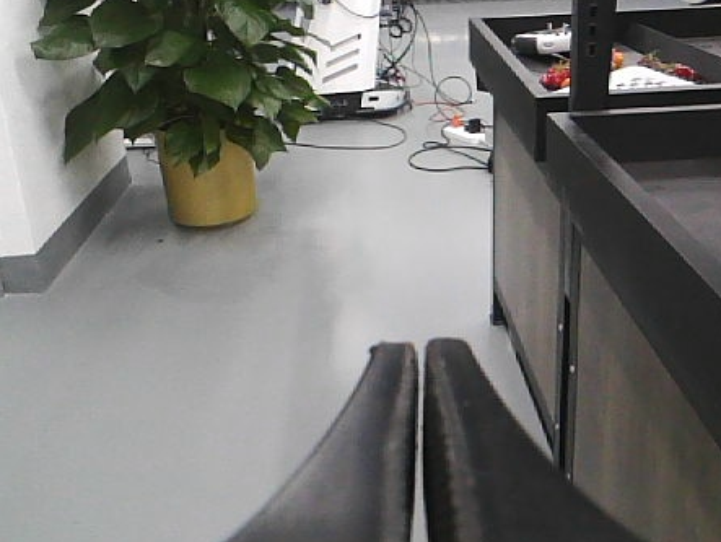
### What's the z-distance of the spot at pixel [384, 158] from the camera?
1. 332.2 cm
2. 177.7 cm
1. 332.2 cm

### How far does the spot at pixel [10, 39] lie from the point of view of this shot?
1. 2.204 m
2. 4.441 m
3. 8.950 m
1. 2.204 m

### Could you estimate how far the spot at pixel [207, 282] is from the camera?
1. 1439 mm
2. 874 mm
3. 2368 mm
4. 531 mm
3. 2368 mm

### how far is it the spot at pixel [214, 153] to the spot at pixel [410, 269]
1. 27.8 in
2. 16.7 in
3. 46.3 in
1. 27.8 in

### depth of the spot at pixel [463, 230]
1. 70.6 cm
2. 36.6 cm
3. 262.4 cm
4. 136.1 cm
3. 262.4 cm

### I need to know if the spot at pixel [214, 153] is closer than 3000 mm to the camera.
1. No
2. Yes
2. Yes

